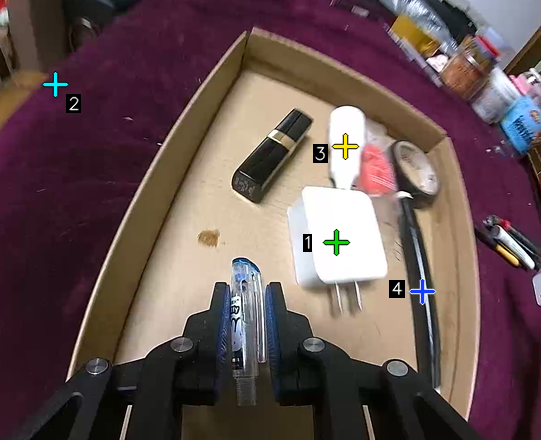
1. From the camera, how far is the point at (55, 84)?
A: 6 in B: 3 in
A: 6 in
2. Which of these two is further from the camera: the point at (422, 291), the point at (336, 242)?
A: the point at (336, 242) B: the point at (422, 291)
B: the point at (422, 291)
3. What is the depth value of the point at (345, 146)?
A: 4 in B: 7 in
B: 7 in
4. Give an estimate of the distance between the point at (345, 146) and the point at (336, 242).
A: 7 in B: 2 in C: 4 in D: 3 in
D: 3 in
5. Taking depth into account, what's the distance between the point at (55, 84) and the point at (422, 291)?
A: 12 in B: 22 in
A: 12 in
